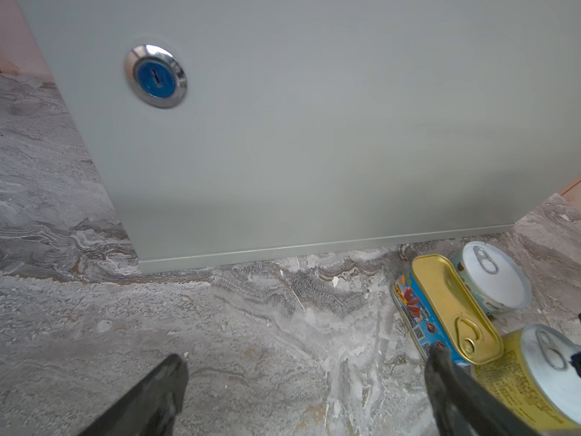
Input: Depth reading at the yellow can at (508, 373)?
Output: 20.0 centimeters
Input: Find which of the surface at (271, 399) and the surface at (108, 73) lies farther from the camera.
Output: The surface at (271, 399)
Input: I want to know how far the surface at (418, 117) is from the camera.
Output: 17.7 centimeters
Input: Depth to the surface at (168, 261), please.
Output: 23.6 centimeters
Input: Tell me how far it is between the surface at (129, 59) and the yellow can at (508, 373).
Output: 33.9 centimeters
